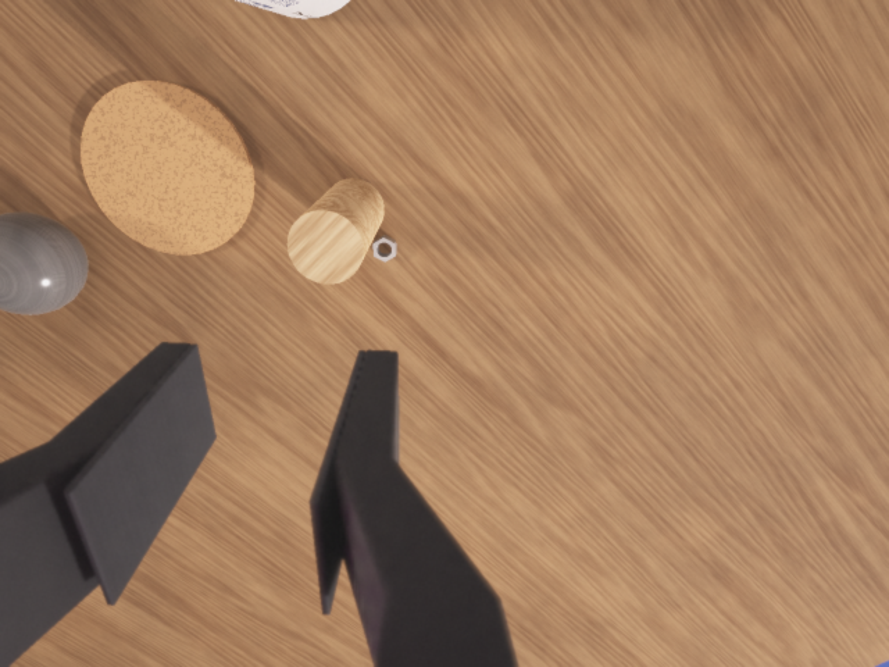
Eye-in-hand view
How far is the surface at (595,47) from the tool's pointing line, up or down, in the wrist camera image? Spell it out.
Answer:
Up by five centimetres
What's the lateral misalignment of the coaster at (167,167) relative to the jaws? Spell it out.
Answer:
Left by fourteen centimetres
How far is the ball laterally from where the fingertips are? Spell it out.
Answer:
Left by nineteen centimetres
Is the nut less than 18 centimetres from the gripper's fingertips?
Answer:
Nope
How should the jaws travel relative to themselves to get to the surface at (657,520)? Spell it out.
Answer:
Right by eighteen centimetres; down by twenty-seven centimetres; forward by twenty-three centimetres
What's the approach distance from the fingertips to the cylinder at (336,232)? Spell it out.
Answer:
Seventeen centimetres
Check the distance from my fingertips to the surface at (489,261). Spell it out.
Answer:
Twenty-six centimetres
